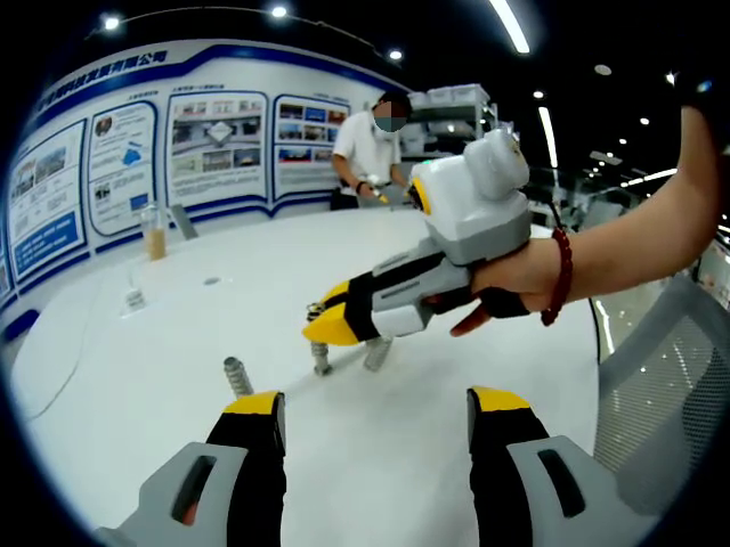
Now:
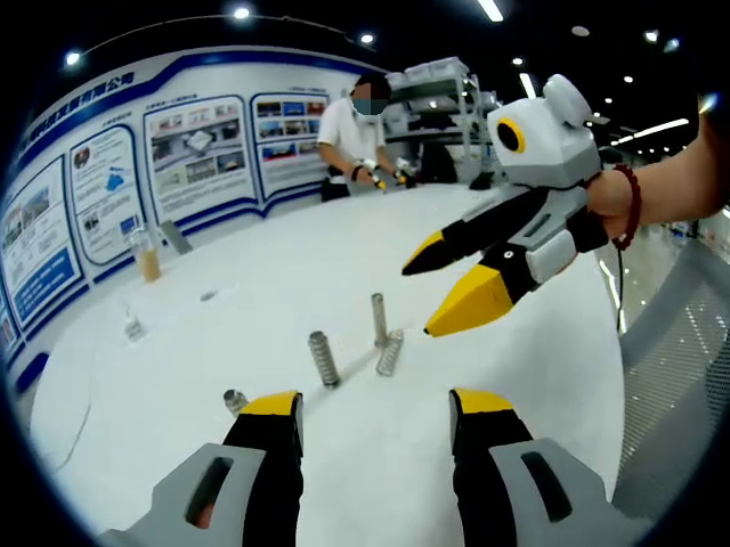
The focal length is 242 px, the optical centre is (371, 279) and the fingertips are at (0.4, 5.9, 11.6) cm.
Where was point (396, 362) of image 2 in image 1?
[385, 360]
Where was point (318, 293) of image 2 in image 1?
[316, 292]
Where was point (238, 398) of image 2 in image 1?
[238, 365]
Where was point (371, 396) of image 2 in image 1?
[360, 388]
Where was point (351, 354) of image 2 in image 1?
[342, 349]
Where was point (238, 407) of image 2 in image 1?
[236, 374]
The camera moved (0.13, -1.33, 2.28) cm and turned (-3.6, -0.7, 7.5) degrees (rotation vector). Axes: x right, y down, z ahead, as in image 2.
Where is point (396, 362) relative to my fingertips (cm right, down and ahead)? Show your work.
Match in image 1: (385, 360)
Lens distortion: small
Corrected for the turn = (385, 360) rotated by (3.6, 0.7, -7.5) degrees = (397, 341)
Parallax in y = 341 - 362 = -21 px
Pixels from centre = 341 - 279 = 62 px
Depth = (focal length * move down - pixels from centre * move ahead) / parallax = (242 * (-1.33) - 62 * 2.28) / (-21) = (-321.86 - 141.36) / (-21) = -463.22 / (-21) = 22.1 cm
Right of the camera ~ 2.4 cm
Down from the camera ~ 7.9 cm
Offset = (right, down, depth) - fingertips = (2.4, 7.9, 22.1) - (0.4, 5.9, 11.6) = (2.0, 2.0, 10.5) cm
Between the fingers? no
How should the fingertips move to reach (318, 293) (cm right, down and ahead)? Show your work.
Match in image 1: (316, 292)
Lens distortion: small
Corrected for the turn = (316, 292) rotated by (3.6, 0.7, -7.5) degrees = (320, 284)
Parallax in y = 284 - 293 = -9 px, too small to triangulate
Estimated depth ~ 35.6 cm
Right of the camera = (x - centre x) * depth / focal length = (318 - 371) * 35.6 / 242 = -7.8 cm
Down from the camera = (y - centre y) * depth / focal length = (293 - 279) * 35.6 / 242 = 2.1 cm
Offset = (right, down, depth) - fingertips = (-7.8, 2.1, 35.6) - (0.4, 5.9, 11.6) = (-8.2, -3.8, 24.0) cm
Between the fingers? no
